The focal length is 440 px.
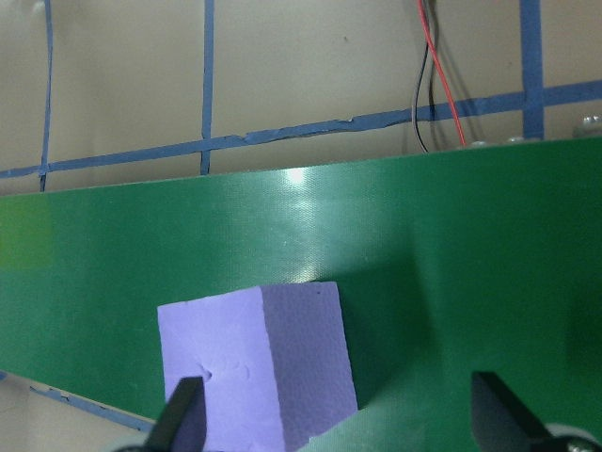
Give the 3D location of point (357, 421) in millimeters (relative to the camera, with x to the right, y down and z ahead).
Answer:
(25, 91, 201)

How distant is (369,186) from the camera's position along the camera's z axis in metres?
0.204

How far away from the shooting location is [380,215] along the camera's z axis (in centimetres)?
20.1

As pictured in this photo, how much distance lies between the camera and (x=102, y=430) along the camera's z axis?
408 mm

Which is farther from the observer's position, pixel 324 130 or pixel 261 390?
pixel 324 130

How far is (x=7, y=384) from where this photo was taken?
501 mm

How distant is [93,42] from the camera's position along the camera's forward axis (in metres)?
0.446

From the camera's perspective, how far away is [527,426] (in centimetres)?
11.2

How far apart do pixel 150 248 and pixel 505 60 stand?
0.783 ft

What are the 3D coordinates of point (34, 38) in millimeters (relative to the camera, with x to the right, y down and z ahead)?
(-319, -221, 511)

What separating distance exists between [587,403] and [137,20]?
1.465 ft

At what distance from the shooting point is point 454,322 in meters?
0.183

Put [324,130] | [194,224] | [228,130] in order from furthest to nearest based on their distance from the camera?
[228,130] → [324,130] → [194,224]

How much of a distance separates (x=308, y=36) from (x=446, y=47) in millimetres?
100

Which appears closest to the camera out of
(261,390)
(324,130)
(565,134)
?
(261,390)

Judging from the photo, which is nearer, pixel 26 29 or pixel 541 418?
pixel 541 418

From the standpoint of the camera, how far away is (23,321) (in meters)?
0.354

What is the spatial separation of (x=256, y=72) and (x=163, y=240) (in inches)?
5.84

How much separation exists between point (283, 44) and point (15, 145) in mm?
388

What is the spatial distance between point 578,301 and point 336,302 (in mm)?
98

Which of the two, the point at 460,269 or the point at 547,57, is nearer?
the point at 460,269

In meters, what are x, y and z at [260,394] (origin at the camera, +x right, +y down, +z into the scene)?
(-0.016, 0.061, 0.158)

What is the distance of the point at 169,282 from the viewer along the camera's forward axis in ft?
0.884
